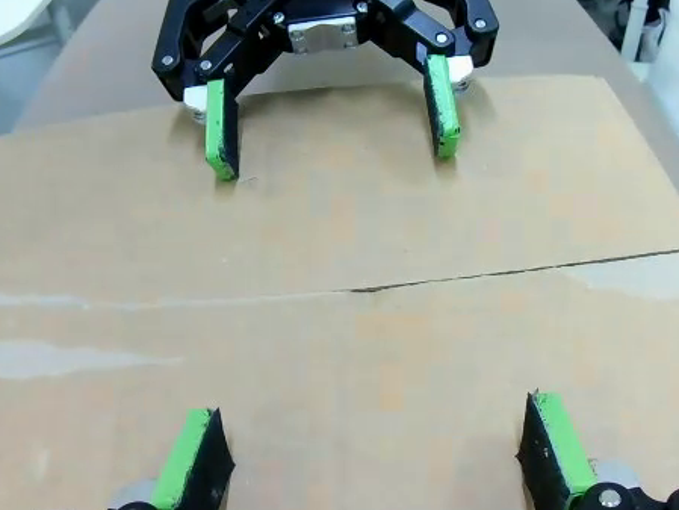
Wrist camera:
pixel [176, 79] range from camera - 225 millimetres
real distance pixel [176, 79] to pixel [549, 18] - 446 millimetres
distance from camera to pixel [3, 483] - 134 millimetres
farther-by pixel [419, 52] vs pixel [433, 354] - 65 millimetres
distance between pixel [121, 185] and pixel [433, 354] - 144 millimetres
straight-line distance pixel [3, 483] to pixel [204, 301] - 89 millimetres
